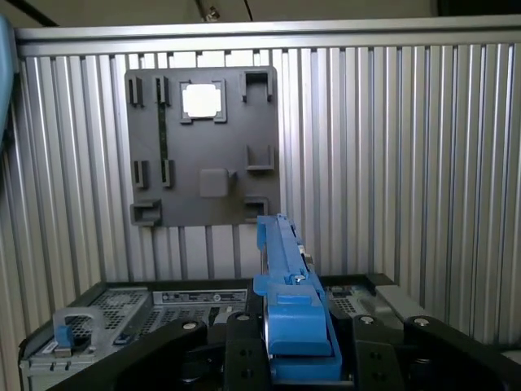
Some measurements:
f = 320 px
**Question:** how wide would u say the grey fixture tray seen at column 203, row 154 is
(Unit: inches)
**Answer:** 8.0 in.

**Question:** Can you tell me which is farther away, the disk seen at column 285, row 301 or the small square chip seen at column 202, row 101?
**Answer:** The small square chip.

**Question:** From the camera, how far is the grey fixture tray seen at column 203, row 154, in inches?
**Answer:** 17.6 in.

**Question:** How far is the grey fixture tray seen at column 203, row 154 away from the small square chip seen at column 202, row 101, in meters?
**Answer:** 0.071 m.

